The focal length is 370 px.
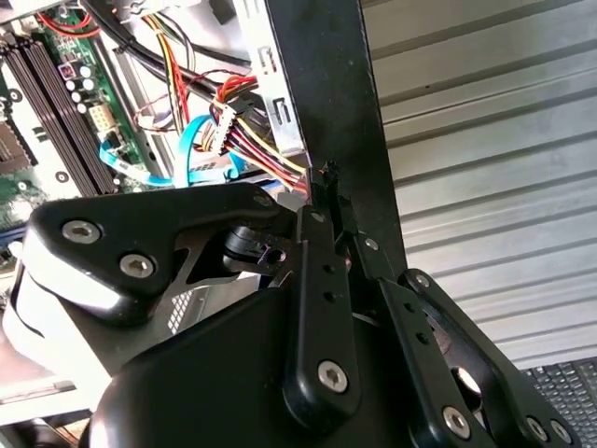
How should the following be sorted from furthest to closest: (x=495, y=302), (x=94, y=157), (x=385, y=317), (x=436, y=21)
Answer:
(x=495, y=302)
(x=94, y=157)
(x=436, y=21)
(x=385, y=317)

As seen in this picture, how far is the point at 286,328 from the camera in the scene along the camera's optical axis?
0.259 ft

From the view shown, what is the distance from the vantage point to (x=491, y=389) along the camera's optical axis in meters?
0.09

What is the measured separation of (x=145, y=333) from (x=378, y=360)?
5.1 cm

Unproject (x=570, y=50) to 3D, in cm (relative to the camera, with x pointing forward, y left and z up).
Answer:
(30.6, -22.9, 14.3)

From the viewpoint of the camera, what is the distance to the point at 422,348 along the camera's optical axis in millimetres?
82

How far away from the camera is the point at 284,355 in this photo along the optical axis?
0.07 m

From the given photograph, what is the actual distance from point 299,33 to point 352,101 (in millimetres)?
34

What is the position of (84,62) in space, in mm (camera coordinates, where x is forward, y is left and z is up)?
(292, 170, 128)

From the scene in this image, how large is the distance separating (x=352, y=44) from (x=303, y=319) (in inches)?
4.64

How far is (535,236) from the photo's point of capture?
1.267ft

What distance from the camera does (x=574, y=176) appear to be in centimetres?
35.6

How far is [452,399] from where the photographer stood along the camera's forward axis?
0.07m

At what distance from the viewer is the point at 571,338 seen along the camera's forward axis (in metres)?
0.45

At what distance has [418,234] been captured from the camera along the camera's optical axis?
386 millimetres

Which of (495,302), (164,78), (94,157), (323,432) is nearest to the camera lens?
(323,432)

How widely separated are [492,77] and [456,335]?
11.42 inches

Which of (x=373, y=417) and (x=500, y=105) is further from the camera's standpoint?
(x=500, y=105)

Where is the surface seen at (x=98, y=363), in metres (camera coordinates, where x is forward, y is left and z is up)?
(0.069, 0.038, -0.027)

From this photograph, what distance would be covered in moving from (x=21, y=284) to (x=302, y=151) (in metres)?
0.12

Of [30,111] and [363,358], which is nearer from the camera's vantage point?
[363,358]

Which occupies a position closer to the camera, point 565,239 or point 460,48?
point 460,48
